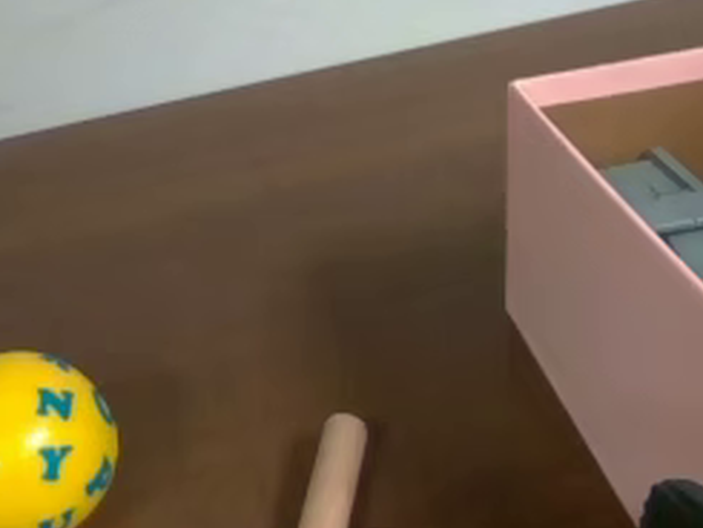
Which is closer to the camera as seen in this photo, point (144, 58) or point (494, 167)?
point (494, 167)

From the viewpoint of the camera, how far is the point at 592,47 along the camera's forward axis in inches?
24.45

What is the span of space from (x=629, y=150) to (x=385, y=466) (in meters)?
0.150

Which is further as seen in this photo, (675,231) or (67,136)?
(67,136)

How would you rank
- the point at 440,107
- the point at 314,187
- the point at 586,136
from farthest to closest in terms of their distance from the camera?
the point at 440,107 > the point at 314,187 > the point at 586,136

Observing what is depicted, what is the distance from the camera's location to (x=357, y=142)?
1.780 feet

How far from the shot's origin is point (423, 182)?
49.8 cm

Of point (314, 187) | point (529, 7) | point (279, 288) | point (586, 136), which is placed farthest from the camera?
point (529, 7)

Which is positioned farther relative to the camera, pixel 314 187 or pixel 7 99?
pixel 7 99

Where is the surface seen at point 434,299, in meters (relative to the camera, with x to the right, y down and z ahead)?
(0.034, 0.015, 0.412)

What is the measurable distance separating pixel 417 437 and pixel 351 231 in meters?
0.143

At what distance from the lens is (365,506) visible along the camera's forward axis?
32.1cm

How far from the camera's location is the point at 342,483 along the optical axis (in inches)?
12.18

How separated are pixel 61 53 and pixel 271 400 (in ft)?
1.046

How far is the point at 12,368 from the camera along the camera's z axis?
287mm

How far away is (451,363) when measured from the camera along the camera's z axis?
378mm

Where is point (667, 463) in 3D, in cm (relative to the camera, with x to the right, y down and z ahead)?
(8.5, 5.4, 27.6)

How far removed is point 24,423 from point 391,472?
12.7cm

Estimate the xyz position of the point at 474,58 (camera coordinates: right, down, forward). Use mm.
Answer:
(79, -135, 626)

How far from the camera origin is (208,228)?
1.560 feet

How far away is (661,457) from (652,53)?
1.280 ft

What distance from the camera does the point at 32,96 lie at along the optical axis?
58.0 centimetres

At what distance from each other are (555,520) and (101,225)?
28.1 cm
